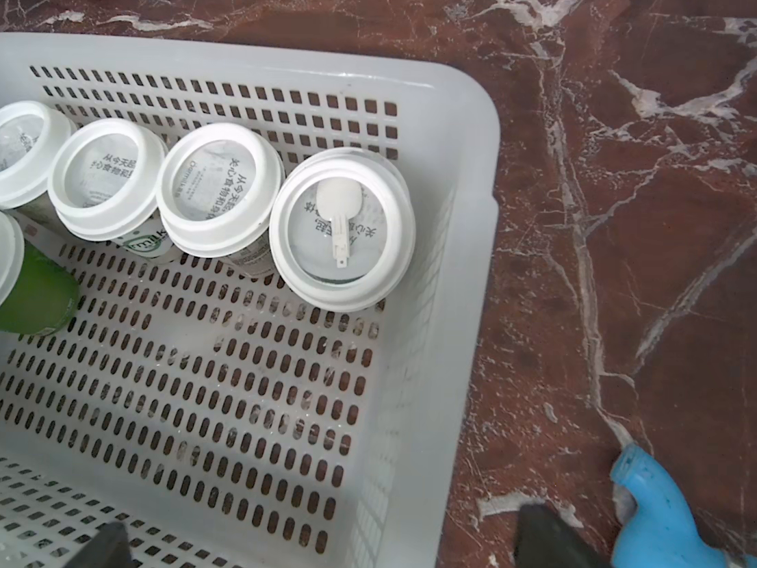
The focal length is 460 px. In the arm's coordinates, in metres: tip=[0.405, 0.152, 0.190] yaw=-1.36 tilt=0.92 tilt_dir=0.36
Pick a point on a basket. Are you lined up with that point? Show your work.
Basket: at (236, 419)
Going straight down, the gripper lands at: (370, 518)
Gap right in the picture ≈ -0.089 m
Gap up in the picture ≈ 0.046 m
Picture right, in the arm's axes = (cos(yaw), sin(yaw)) = (cos(-1.36), sin(-1.36)) = (0.209, -0.978)
Picture up, in the arm's axes = (-sin(yaw), cos(yaw)) = (0.978, 0.209)
Move = gap right * picture right + gap up * picture up = -0.089 * (0.209, -0.978) + 0.046 * (0.978, 0.209) = (0.026, 0.097) m
Goal = tip + move = (0.405, 0.152) + (0.026, 0.097) = (0.431, 0.249) m
Length of the move = sqrt(0.026^2 + 0.097^2) = 0.100 m
Lined up (within 0.02 m)? 0.100 >= 0.02, so no
